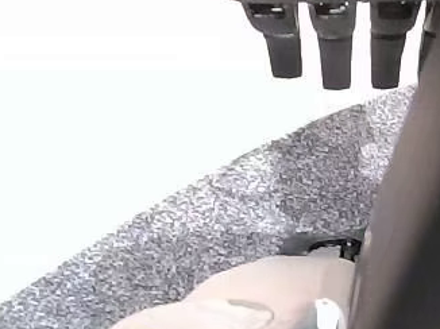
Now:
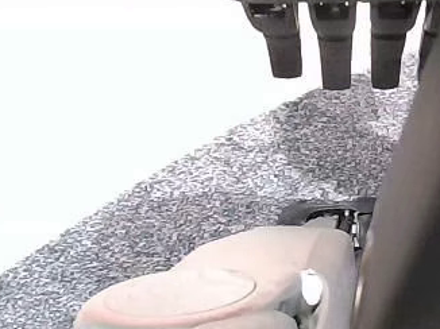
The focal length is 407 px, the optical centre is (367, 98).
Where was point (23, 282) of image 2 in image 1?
[17, 316]
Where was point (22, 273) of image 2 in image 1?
[16, 306]
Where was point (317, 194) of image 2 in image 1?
[319, 225]
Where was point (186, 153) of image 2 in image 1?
[189, 183]
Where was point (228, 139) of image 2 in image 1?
[230, 169]
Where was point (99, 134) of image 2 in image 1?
[102, 164]
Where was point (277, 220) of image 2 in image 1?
[278, 251]
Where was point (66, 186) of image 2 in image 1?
[66, 217]
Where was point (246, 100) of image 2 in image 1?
[249, 130]
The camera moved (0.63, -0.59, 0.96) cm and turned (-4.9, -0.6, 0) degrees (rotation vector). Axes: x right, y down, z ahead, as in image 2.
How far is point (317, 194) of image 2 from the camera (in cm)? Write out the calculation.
Match in image 1: (319, 225)
Lens distortion: small
Without the rotation = (319, 225) rotated by (4.9, 0.6, 0) degrees = (324, 188)
Shift in x = 324 - 317 = 7 px, too small to triangulate
Estimated depth ~ 45.9 cm
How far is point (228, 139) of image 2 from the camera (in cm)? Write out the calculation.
Match in image 1: (230, 169)
Lens distortion: small
Without the rotation = (230, 169) rotated by (4.9, 0.6, 0) degrees = (236, 133)
Shift in x = 236 - 228 = 8 px, too small to triangulate
Estimated depth ~ 46.2 cm
